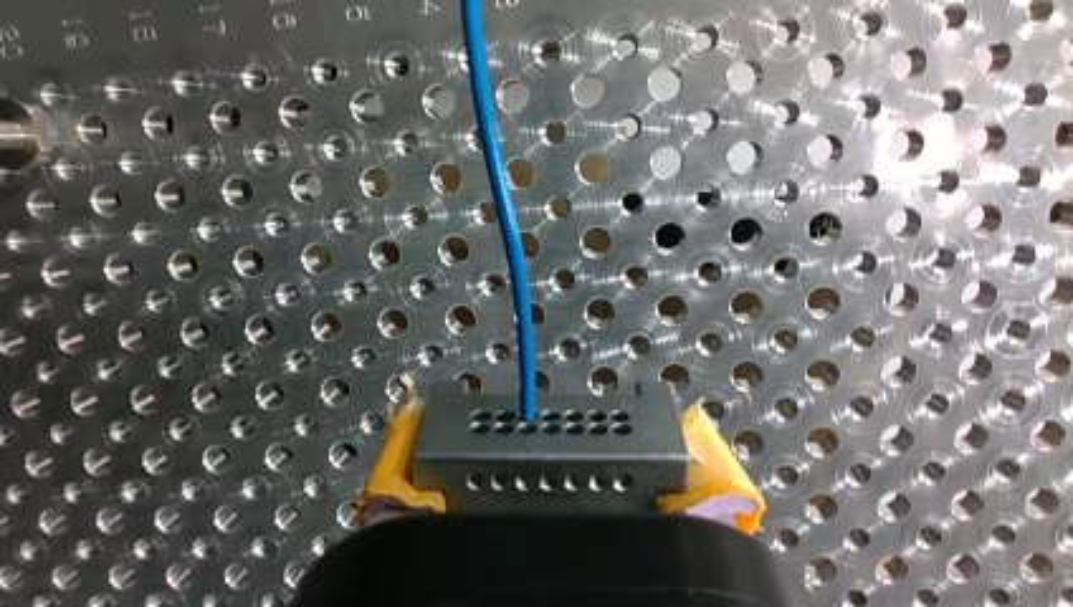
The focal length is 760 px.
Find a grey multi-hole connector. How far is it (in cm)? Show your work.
Pixel: (590, 461)
Opposite edges: (416, 448), (684, 448)
Size in the image = 684 - 416 = 268 px
Actual size: about 4.1 cm
Distance from the camera = focal length * actual size / size in the image = 760 * 4.1 / 268 = 11.6 cm
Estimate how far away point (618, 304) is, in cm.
21.2
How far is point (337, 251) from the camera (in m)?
0.217
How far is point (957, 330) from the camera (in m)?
0.205
